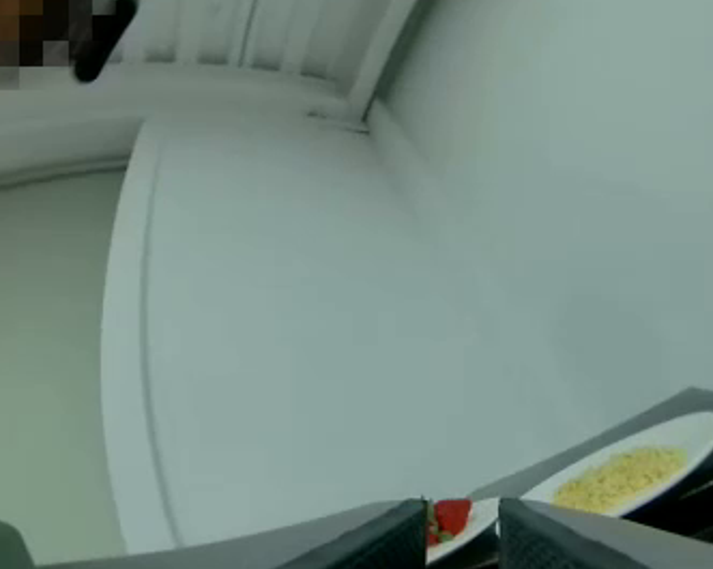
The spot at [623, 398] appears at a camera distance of 59.4 cm.
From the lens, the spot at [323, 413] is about 75.3 cm away.
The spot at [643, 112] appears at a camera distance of 56.0 cm.
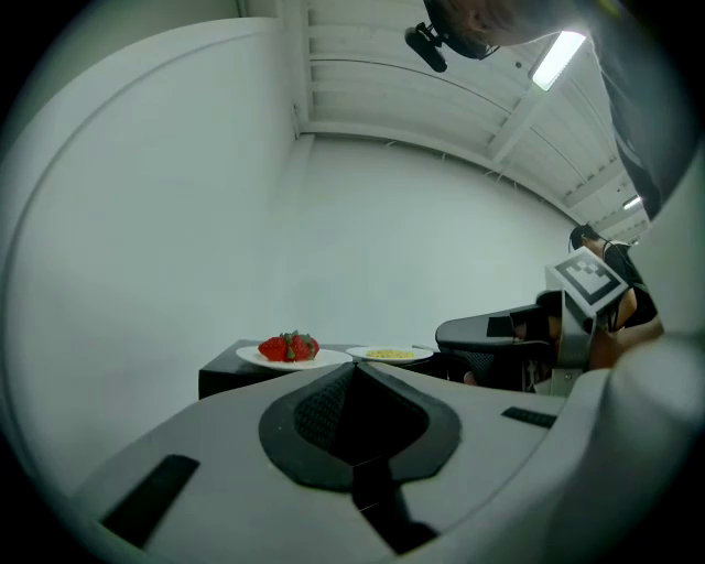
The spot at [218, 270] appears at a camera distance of 58.3 cm.
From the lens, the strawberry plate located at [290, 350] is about 18.8 cm away.
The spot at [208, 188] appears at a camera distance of 46.8 cm.
